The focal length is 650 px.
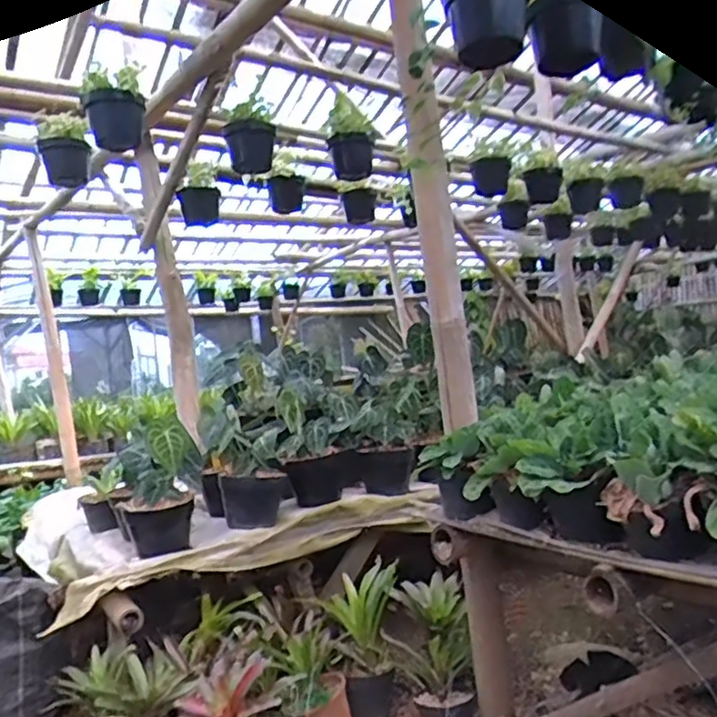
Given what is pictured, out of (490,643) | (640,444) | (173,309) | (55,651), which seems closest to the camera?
(640,444)

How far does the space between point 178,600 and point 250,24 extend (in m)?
2.024

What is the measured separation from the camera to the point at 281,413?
8.432 feet

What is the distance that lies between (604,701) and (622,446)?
547mm

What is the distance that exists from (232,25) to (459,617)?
168.9 cm

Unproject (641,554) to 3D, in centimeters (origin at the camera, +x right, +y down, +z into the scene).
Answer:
(44.9, 31.0, 103.1)

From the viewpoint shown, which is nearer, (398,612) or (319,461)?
(398,612)

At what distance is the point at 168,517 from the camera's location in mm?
2001

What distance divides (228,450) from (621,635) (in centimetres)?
148.0

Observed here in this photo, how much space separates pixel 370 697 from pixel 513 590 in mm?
1034

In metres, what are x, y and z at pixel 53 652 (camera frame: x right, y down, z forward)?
(-0.923, 0.890, 1.968)

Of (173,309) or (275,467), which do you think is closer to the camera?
(275,467)

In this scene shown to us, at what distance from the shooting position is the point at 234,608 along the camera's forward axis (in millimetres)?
1969

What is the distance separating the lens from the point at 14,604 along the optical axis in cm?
177.7

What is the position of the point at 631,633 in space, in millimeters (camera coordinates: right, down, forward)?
(912, 922, 2180)

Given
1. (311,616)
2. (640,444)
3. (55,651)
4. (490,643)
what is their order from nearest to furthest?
(640,444), (490,643), (311,616), (55,651)

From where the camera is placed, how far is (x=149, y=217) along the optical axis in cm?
243.0

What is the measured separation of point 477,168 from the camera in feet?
8.380

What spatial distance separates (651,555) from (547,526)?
232mm

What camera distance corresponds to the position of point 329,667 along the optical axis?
1722mm

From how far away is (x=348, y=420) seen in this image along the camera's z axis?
8.815 feet

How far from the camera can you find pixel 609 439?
1.103 m

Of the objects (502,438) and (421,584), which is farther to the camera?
(421,584)
